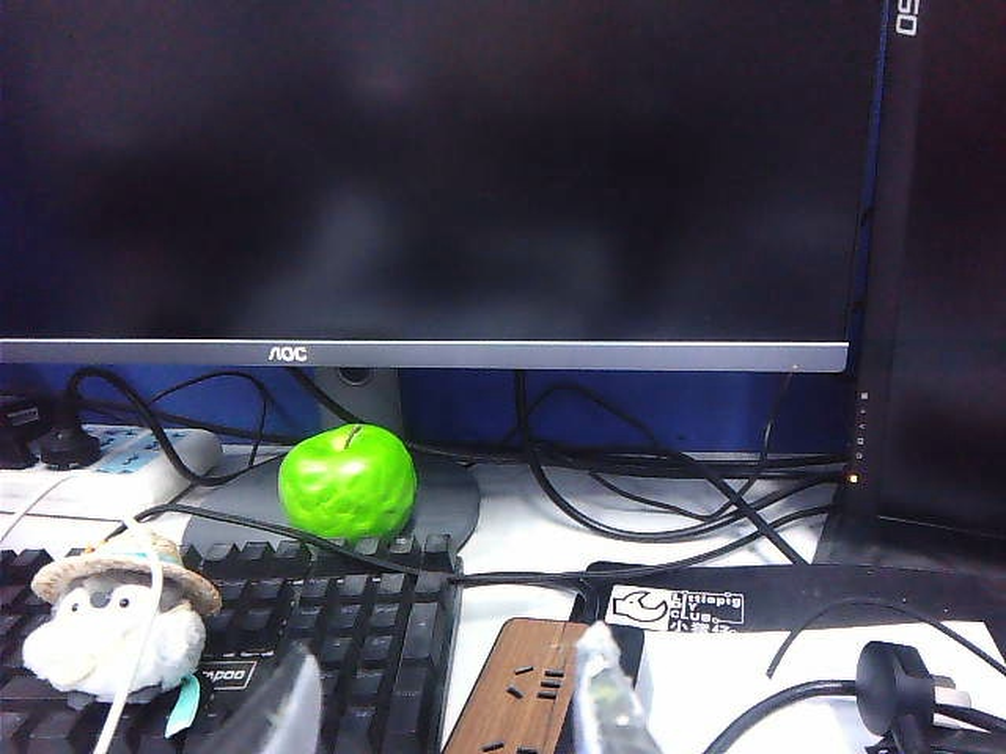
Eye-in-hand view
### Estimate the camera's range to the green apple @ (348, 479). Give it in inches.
16

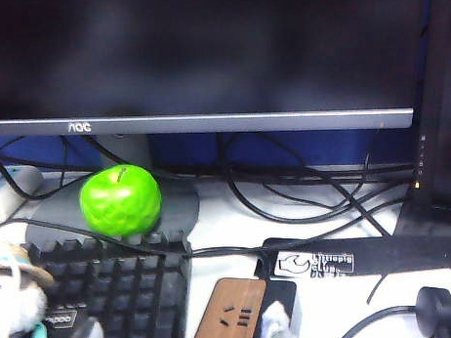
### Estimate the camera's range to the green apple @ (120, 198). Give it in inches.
17

